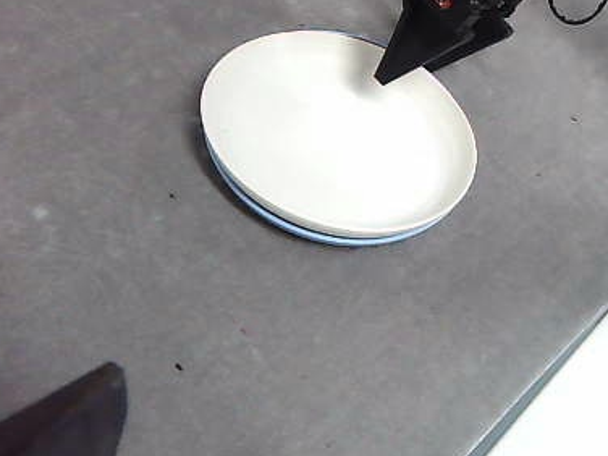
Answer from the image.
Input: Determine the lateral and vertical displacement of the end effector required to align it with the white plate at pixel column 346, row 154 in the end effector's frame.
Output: The sideways and vertical offset from the gripper's axis to the white plate at pixel column 346, row 154 is 41 millimetres left and 86 millimetres down.
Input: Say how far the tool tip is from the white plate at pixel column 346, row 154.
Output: The separation between the fingertips and the white plate at pixel column 346, row 154 measures 428 millimetres.
